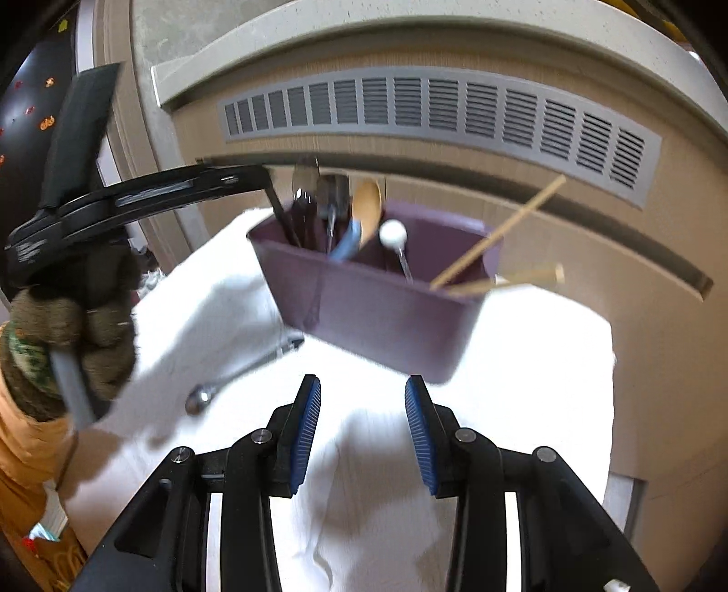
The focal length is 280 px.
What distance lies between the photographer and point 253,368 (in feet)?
0.78

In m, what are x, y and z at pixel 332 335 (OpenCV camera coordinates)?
(-0.025, 0.022, 0.235)

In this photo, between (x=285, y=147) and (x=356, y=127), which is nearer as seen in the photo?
(x=356, y=127)

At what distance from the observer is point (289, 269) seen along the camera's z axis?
199mm

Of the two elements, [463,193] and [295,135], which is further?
[295,135]

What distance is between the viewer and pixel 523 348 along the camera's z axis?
8.96 inches

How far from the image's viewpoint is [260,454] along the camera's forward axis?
6.8cm

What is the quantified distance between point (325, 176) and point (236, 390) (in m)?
0.20

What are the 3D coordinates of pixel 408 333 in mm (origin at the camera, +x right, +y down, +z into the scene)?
(30, 16, 180)

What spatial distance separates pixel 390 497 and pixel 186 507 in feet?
0.49

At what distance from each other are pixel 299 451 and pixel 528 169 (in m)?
0.28

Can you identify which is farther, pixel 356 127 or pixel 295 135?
pixel 295 135

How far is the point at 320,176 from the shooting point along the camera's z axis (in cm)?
21.9

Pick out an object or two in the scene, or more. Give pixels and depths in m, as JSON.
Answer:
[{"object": "silver metal spoon", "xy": [237, 374], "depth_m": 0.234}, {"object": "wooden spoon", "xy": [367, 205], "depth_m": 0.207}, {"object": "dark purple plastic utensil bin", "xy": [387, 314], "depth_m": 0.178}, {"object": "white ball-ended stick", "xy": [392, 233], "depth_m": 0.205}, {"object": "white cloth", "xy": [523, 364], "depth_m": 0.216}]

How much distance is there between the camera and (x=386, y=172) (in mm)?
306

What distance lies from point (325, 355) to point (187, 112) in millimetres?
545

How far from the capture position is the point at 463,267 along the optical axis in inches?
7.73

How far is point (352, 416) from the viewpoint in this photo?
0.20 m
